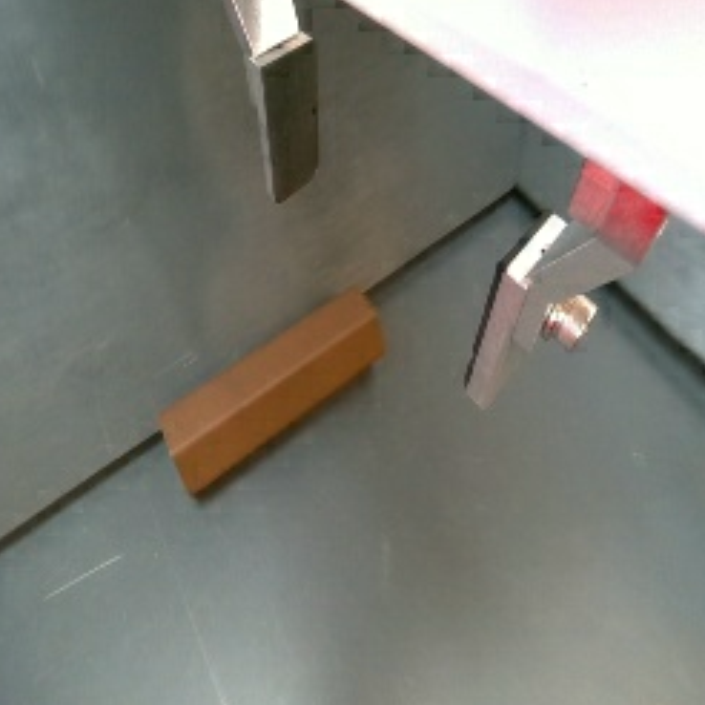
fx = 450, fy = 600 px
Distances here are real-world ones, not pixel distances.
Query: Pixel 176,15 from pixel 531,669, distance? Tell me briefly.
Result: The distance from pixel 176,15 to pixel 531,669 is 24.7 cm.
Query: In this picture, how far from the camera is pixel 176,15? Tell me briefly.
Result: The range from the camera to pixel 176,15 is 19.0 cm.
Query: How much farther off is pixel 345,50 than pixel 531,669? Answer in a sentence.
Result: Seen from the camera, pixel 345,50 lies further off than pixel 531,669 by about 5.3 cm.
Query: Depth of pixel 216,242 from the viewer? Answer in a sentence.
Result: Relative to the camera, pixel 216,242 sits at a depth of 20.6 cm.
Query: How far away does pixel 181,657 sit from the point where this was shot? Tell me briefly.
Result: The image puts pixel 181,657 at a depth of 16.9 cm.
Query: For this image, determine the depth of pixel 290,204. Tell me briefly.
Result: Pixel 290,204 lies at roughly 22.0 cm from the camera.
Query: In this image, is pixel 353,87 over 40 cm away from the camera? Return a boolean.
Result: false
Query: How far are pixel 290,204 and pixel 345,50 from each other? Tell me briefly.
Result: Pixel 290,204 and pixel 345,50 sit about 6.5 cm from each other.
